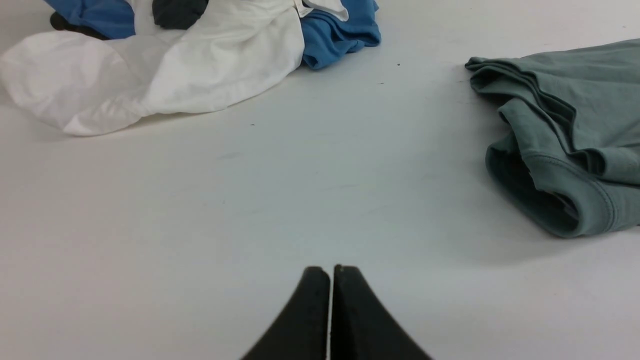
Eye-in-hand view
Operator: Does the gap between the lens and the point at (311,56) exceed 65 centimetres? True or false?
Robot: False
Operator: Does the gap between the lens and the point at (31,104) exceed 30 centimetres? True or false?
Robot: True
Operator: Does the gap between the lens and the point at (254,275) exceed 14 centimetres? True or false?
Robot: True
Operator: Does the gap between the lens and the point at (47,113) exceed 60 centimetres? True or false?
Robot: False
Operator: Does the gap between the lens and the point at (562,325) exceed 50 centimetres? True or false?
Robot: False
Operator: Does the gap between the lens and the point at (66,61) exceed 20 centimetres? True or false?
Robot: True
